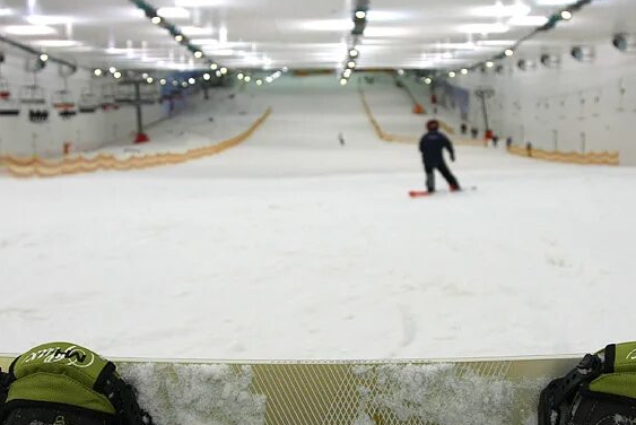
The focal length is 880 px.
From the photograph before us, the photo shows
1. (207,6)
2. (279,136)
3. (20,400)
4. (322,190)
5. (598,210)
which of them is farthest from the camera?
(279,136)

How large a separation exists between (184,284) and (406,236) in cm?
235

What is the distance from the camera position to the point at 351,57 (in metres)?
33.4

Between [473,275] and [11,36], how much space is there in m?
23.1

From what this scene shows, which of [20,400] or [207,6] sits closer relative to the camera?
[20,400]

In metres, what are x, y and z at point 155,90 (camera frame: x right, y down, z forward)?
(-8.24, -6.15, 45.15)

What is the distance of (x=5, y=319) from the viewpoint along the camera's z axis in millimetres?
4513

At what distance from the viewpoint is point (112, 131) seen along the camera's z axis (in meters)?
47.4

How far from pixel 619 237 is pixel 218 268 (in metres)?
3.02

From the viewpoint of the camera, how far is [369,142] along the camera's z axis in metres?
36.8

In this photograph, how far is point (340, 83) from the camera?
65.8 m

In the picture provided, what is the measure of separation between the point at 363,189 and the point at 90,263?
22.1 ft

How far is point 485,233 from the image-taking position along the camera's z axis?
707 cm

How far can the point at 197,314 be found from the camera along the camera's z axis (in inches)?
177

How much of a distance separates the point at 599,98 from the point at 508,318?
25361mm

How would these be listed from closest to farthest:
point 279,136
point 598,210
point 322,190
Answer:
1. point 598,210
2. point 322,190
3. point 279,136

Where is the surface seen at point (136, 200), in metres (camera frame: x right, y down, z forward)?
(-2.12, -0.14, 10.34)

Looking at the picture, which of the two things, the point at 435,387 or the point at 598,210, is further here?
the point at 598,210

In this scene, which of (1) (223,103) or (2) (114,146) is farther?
(1) (223,103)

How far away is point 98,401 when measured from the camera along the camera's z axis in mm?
2253

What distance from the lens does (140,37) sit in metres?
26.8

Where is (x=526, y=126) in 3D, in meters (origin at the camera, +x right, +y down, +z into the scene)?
(8.90, -3.68, 37.46)

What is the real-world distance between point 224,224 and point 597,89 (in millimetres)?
23080
